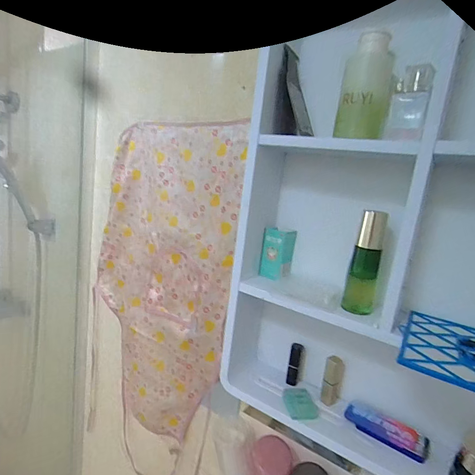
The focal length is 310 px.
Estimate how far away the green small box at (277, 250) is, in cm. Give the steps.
Opposite edges: (281, 229), (272, 280)
True size: about 8.9 cm
Size in pixels = sqrt((281 - 272)^2 + (280 - 229)^2) = 52 px
Distance = focal length * true size / size in pixels = 310 * 8.9 / 52 = 53.1 cm
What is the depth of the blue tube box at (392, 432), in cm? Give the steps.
Opposite edges: (346, 407), (429, 452)
True size: about 13.8 cm
Size in pixels = sqrt((429 - 346)^2 + (452 - 407)^2) = 94 px
Distance = focal length * true size / size in pixels = 310 * 13.8 / 94 = 45.5 cm
